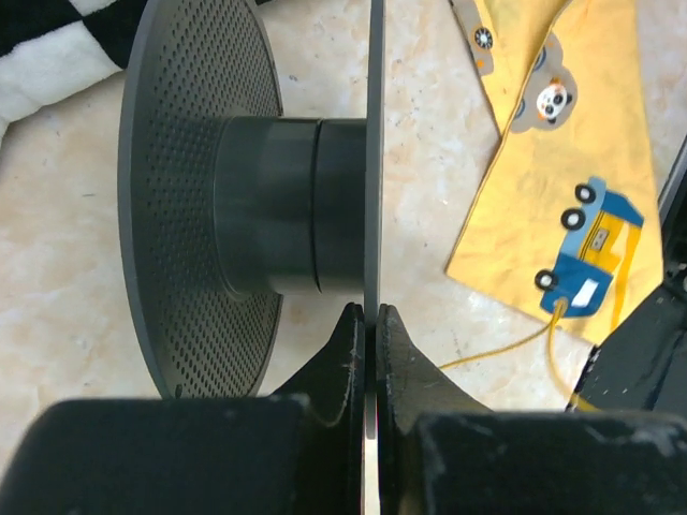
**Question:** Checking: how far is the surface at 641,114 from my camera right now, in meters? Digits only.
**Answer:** 0.368

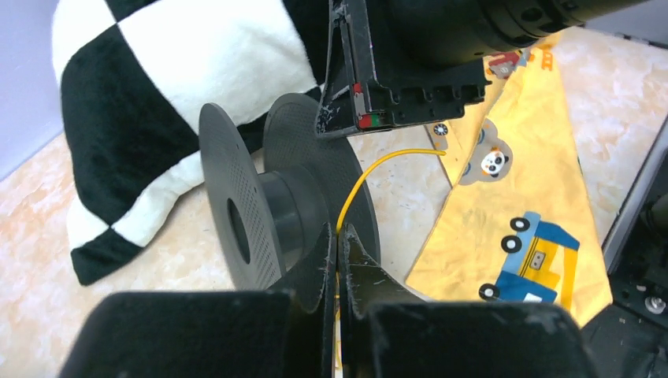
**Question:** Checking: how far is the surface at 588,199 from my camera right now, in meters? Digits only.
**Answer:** 0.337

